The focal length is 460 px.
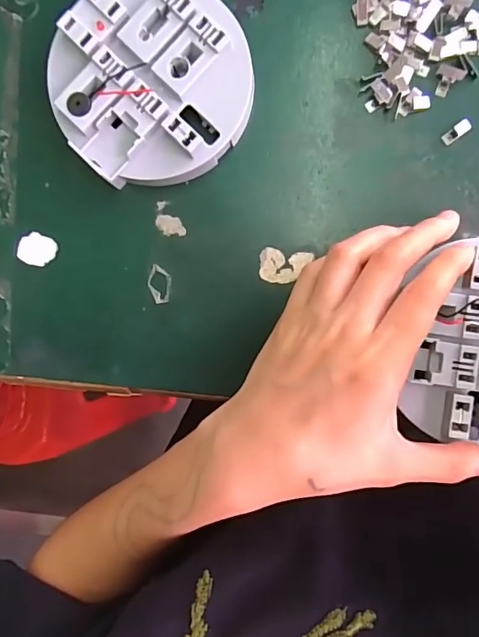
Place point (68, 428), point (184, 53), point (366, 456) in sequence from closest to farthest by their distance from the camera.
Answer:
point (366, 456), point (184, 53), point (68, 428)

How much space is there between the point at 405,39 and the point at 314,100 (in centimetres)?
5.5

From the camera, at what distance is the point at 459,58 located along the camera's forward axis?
0.756 feet

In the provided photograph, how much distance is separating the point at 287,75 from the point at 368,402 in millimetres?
175

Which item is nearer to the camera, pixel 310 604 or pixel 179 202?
pixel 310 604

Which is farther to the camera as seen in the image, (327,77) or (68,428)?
(68,428)

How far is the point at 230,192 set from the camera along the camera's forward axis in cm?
24.7

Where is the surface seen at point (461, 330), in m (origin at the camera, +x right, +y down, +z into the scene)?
(0.106, 0.006, 0.219)

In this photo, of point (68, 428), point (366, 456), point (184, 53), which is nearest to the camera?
point (366, 456)

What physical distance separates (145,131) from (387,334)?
15.2 centimetres

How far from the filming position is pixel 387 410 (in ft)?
0.656

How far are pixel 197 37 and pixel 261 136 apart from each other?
0.056 metres

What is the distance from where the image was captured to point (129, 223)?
25.3cm

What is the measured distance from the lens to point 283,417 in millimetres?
205

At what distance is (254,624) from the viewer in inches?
7.93

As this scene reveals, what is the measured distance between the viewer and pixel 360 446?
201mm

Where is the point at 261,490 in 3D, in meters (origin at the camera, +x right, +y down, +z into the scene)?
(0.010, 0.076, 0.207)

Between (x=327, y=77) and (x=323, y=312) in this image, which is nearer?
(x=323, y=312)

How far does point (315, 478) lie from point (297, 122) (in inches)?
7.09

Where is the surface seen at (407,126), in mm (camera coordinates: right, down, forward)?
(89, -102, 238)

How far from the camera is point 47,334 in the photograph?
25.6 centimetres

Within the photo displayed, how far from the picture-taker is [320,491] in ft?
0.679

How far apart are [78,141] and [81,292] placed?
8.0cm
